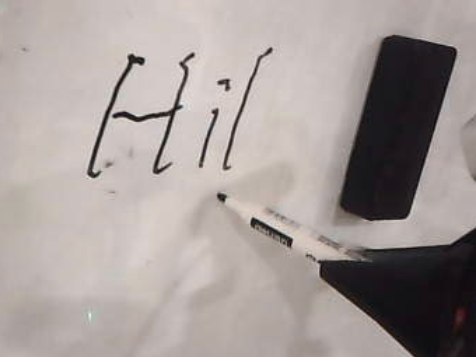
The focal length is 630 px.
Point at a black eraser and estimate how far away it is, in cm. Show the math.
Position in the image: (412, 73)
Endpoints: (370, 218), (421, 40)
Size in pixels = √((421 - 370)² + (218 - 40)²) = 185 px
Real size ≈ 12.2 cm
Depth = focal length · real size / size in pixels = 630 · 12.2 / 185 = 41.5 cm
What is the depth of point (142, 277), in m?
0.380
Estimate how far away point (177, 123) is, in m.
0.355
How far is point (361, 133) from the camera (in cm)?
44.2
